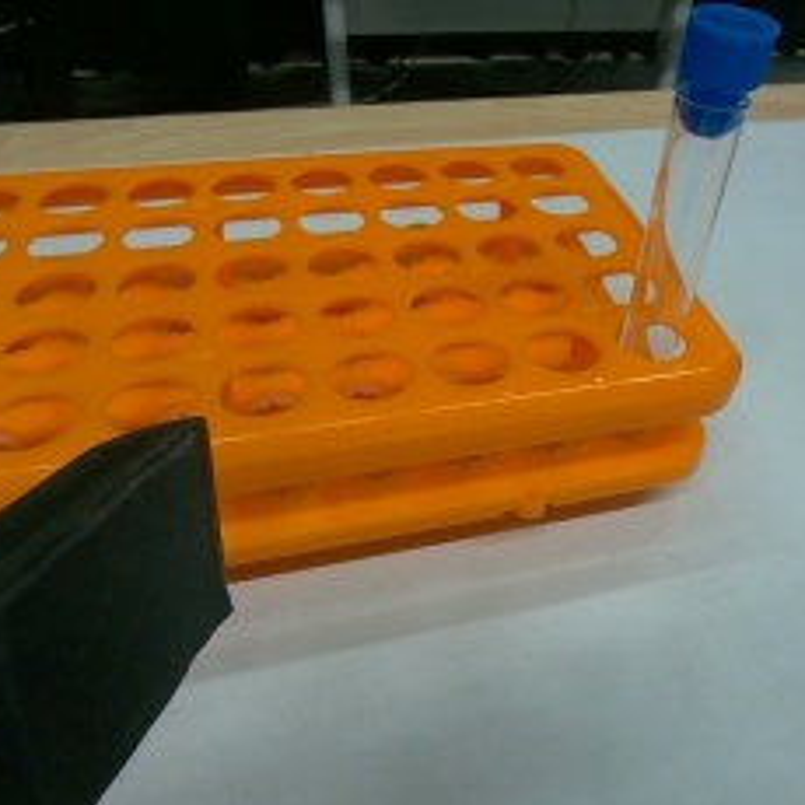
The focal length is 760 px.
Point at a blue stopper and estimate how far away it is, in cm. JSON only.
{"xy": [712, 113], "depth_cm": 14.3}
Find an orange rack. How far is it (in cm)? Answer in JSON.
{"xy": [362, 306], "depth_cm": 18.9}
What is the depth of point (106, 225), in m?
0.203
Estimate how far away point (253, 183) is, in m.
0.229
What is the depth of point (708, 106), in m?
0.142
